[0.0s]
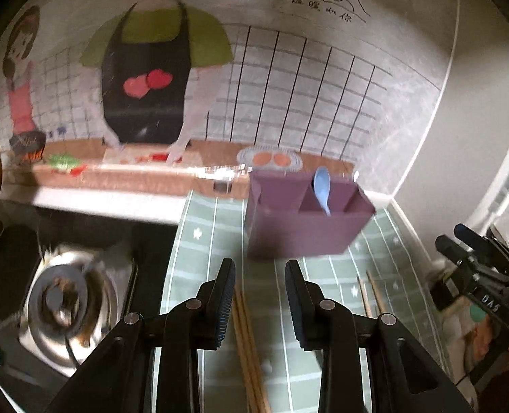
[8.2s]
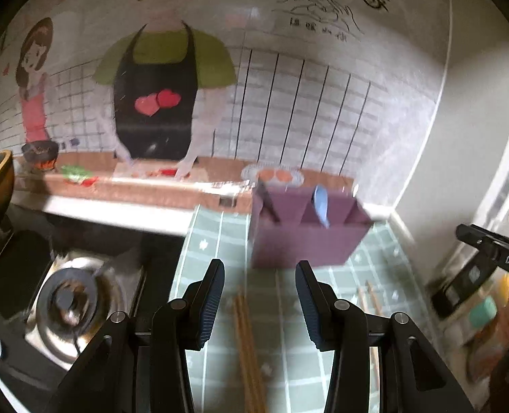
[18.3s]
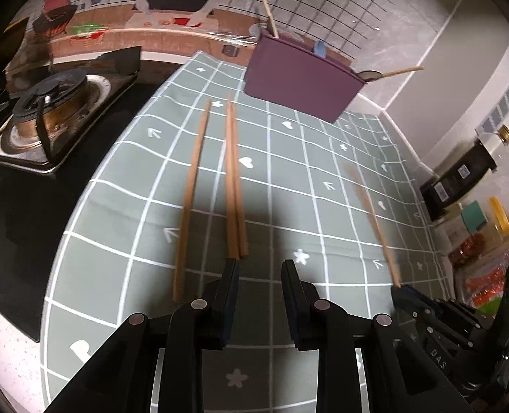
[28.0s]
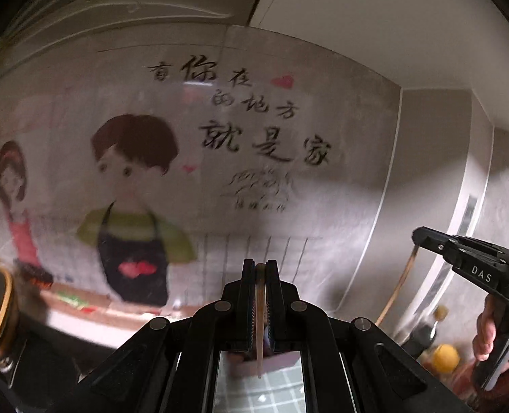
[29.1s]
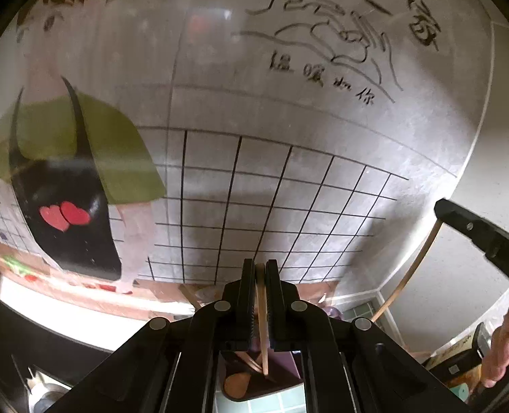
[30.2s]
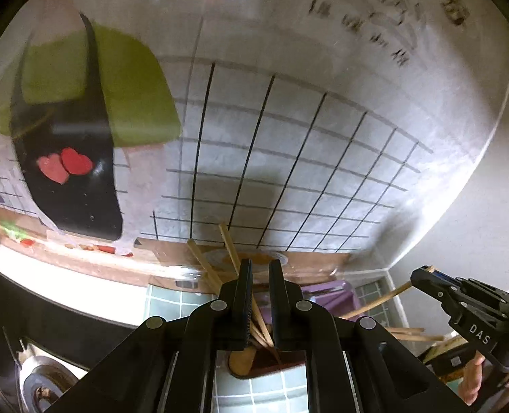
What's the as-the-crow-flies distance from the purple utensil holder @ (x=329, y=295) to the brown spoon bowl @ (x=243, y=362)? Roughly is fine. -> 141mm
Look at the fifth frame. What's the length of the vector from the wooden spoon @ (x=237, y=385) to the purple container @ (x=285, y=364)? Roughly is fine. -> 69mm
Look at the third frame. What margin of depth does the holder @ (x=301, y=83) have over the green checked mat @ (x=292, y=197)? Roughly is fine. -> 77mm
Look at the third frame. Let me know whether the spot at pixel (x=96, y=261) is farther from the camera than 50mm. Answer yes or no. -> yes
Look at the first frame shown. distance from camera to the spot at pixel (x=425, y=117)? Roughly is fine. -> 290mm
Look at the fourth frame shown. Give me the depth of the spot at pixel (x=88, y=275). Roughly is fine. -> 353mm
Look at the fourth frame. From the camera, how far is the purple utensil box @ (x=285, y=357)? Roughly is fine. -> 360mm
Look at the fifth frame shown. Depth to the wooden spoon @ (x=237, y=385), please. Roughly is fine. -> 170mm
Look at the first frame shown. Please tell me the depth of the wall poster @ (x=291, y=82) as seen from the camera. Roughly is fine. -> 271mm
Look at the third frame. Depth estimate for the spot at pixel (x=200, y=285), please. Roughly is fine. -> 127mm
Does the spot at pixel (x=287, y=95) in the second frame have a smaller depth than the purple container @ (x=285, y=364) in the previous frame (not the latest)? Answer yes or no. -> no
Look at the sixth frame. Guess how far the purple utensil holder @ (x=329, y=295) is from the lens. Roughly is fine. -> 245mm
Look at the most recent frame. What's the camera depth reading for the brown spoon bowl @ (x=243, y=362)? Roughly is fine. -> 171mm
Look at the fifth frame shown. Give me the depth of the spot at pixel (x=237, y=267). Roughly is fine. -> 240mm
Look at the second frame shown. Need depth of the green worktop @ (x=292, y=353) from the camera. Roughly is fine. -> 218mm
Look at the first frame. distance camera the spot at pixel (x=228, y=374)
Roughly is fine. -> 179mm
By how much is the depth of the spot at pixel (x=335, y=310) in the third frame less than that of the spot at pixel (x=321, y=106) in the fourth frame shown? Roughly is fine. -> 260mm
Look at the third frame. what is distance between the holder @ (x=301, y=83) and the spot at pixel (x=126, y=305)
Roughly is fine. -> 344mm
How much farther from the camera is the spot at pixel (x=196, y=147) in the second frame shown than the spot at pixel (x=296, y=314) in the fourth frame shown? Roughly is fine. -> 274mm
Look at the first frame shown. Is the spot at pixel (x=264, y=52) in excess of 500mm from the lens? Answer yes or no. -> no
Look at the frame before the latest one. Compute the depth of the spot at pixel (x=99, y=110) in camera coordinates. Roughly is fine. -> 113mm
